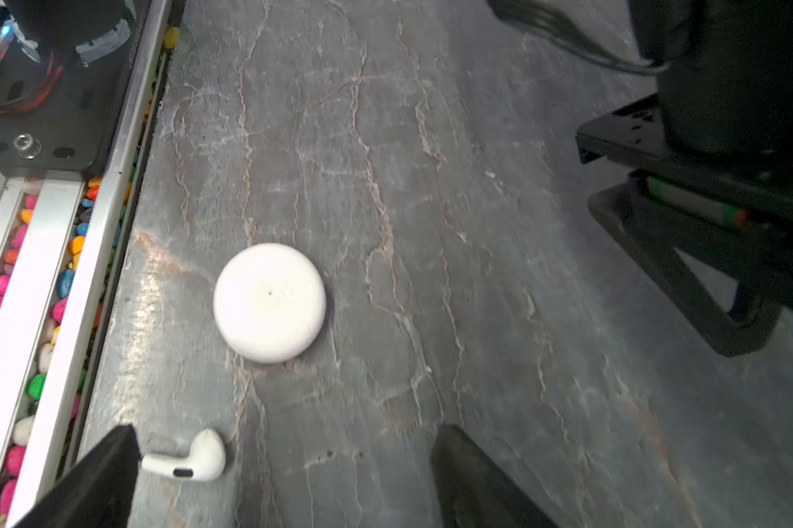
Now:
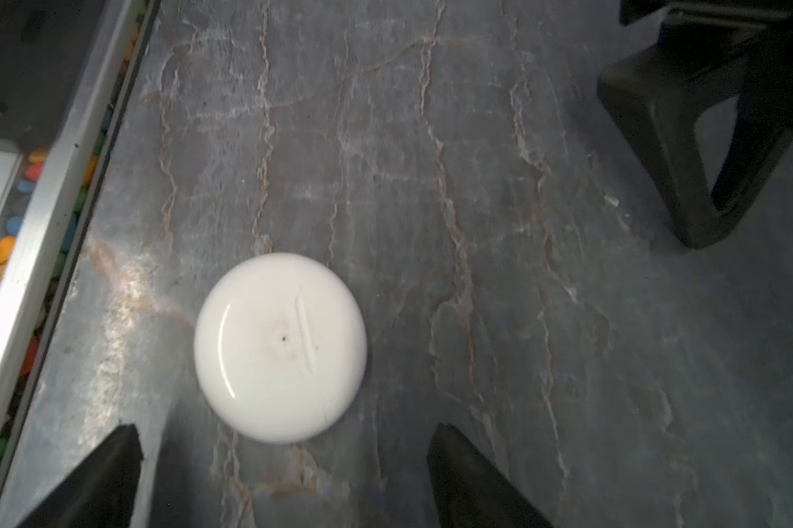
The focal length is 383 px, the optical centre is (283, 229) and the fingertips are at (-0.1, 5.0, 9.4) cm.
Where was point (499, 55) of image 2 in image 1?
[407, 84]
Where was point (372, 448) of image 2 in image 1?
[330, 343]
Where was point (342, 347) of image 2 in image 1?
[309, 295]
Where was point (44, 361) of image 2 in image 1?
[111, 310]
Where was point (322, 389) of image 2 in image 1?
[299, 320]
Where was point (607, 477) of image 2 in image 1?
[490, 350]
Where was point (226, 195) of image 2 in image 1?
[222, 195]
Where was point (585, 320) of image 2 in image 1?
[472, 253]
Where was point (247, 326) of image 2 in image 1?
[244, 286]
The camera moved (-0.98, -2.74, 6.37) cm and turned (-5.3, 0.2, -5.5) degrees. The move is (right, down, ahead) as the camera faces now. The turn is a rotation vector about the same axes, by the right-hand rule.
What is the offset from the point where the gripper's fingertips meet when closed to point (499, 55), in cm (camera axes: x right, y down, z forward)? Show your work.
Match in image 1: (407, 84)
Lens distortion: small
Corrected for the turn = (407, 84) rotated by (5.3, -0.2, 5.5) degrees = (426, 55)
Disparity in x = 426 - 499 = -73 px
Pixels from centre = 426 - 283 = 143 px
Depth = (focal length × move right - pixels from centre × move ahead) / disparity = (383 × (-0.98) - 143 × 6.37) / (-73) = (-375.34 - 910.91) / (-73) = -1286.25 / (-73) = 17.6 cm
Right of the camera ≈ 9.9 cm
Down from the camera ≈ -7.5 cm
From the fingertips = (right, down, depth) - fingertips = (9.9, -7.5, 17.6) - (-0.1, 5.0, 9.4) = (10.0, -12.5, 8.2) cm
If I closed now, would that point be between the fingertips? no
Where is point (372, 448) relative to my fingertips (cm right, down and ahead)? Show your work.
Match in image 1: (330, 343)
Lens distortion: small
Corrected for the turn = (330, 343) rotated by (5.3, -0.2, 5.5) degrees = (318, 309)
Disparity in y = 309 - 448 = -139 px
Pixels from centre = 309 - 229 = 80 px
Depth = (focal length × move down - pixels from centre × move ahead) / disparity = (383 × (-2.74) - 80 × 6.37) / (-139) = (-1049.42 - 509.6) / (-139) = -1559.02 / (-139) = 11.2 cm
Right of the camera ≈ 2.6 cm
Down from the camera ≈ 6.0 cm
From the fingertips = (right, down, depth) - fingertips = (2.6, 6.0, 11.2) - (-0.1, 5.0, 9.4) = (2.7, 1.0, 1.8) cm
If I closed now, would that point be between the fingertips? maybe
